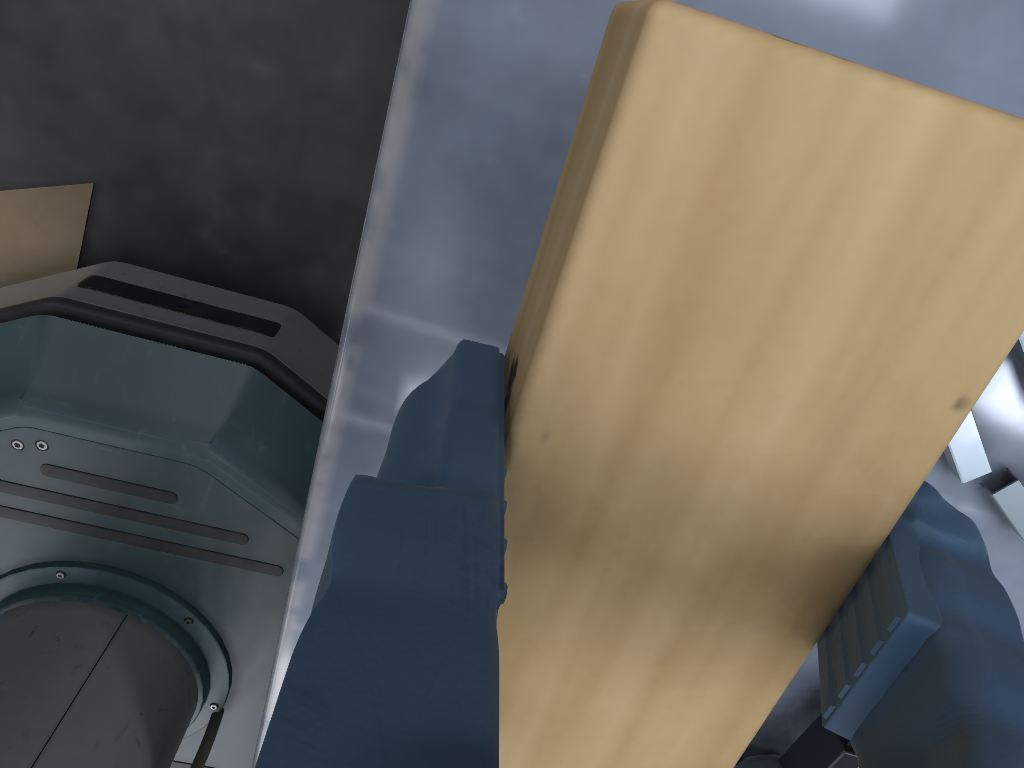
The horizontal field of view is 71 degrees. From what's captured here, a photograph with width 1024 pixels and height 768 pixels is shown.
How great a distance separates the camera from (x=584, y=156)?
0.352 ft

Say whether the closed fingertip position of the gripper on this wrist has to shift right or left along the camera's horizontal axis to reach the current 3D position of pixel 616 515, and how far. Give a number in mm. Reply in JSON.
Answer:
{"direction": "right", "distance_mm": 23}

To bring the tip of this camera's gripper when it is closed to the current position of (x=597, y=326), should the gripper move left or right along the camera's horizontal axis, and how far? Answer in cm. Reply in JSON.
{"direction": "right", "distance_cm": 1.8}

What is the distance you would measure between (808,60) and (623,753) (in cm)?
13.3

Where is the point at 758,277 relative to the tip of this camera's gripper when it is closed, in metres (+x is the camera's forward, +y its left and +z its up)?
(-0.048, -0.040, 0.022)

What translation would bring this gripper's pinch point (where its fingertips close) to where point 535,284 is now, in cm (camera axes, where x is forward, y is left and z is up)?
(-2.5, -0.9, 2.4)

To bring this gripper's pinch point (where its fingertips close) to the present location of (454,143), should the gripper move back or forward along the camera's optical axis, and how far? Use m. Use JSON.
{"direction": "forward", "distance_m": 0.070}

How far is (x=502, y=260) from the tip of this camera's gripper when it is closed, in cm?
10.0

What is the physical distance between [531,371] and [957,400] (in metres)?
0.067

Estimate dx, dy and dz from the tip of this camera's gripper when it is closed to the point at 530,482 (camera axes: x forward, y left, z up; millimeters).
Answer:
(-32, -8, -9)

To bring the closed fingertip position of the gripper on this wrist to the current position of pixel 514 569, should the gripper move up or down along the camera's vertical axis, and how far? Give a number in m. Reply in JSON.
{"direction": "down", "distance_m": 0.026}

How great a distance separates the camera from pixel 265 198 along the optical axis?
58.7 cm

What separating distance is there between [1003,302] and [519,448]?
0.245 feet

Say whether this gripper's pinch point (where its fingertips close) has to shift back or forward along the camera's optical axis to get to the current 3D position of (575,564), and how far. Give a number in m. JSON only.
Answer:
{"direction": "back", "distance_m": 0.024}

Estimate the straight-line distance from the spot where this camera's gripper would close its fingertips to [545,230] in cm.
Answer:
4.2

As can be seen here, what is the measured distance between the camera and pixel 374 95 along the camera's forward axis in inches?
21.67

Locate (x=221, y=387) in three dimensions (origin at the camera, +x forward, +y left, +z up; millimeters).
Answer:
(483, 195, -2)

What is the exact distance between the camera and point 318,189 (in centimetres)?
58.4

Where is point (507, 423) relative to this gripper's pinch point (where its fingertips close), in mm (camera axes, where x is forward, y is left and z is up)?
(-33, -4, 0)

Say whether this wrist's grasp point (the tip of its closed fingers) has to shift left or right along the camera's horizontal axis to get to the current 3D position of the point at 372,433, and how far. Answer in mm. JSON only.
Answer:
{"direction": "left", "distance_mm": 47}
